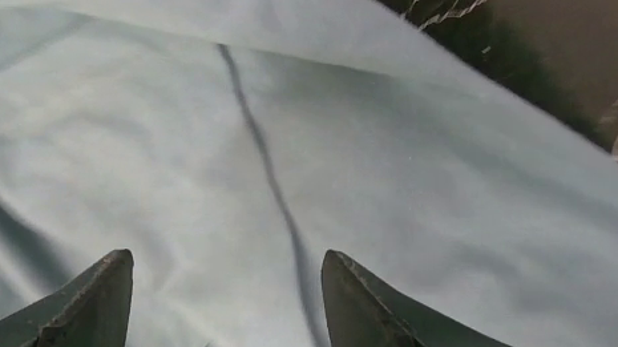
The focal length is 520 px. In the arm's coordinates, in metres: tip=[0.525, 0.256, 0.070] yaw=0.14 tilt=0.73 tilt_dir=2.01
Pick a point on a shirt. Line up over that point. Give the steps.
Shirt: pixel (200, 136)
Spot straight below the gripper: (265, 218)
Gap right in the picture ≈ -0.026 m
Gap up in the picture ≈ 0.032 m
Picture right, in the arm's axes = (cos(yaw), sin(yaw)) = (cos(0.14), sin(0.14)) = (0.990, 0.140)
Picture up, in the arm's axes = (-sin(yaw), cos(yaw)) = (-0.140, 0.990)
Move = gap right × picture right + gap up × picture up = -0.026 × (0.990, 0.140) + 0.032 × (-0.140, 0.990) = (-0.030, 0.028) m
Target = tip + move = (0.525, 0.256) + (-0.030, 0.028) = (0.495, 0.284) m
Distance to move = √((-0.030)² + 0.028²) = 0.041 m
Lined up before moving (within 0.02 m)? 0.041 ≥ 0.02, so no
